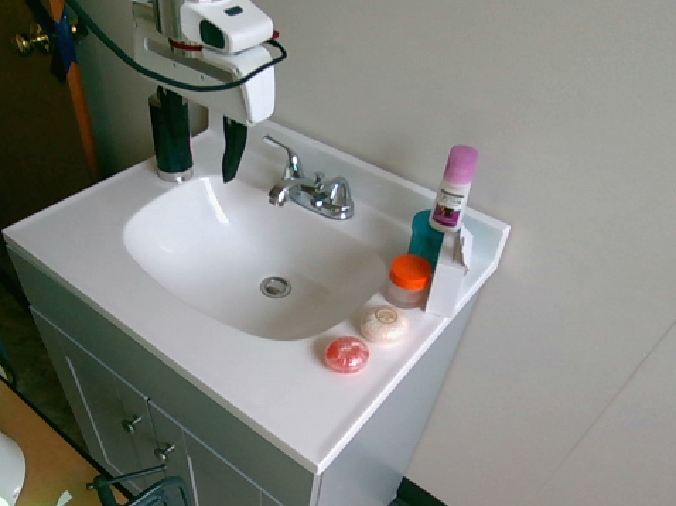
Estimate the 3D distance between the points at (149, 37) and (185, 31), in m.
0.098
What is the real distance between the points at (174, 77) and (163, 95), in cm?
4.8
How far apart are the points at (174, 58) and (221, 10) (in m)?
0.098
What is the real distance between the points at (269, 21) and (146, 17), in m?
0.152
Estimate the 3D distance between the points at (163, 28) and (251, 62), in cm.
9.9
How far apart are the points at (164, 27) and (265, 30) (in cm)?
10.3
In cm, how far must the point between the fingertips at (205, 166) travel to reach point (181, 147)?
4.2
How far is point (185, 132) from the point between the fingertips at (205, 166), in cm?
5.1
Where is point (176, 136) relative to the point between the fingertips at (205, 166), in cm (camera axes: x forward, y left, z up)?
-0.9, 3.6, 3.5
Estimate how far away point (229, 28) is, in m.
0.534
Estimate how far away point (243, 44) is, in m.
0.543
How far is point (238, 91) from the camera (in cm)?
58.2
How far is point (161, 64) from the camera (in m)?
0.637
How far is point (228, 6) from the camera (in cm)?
55.0
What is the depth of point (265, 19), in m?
0.557
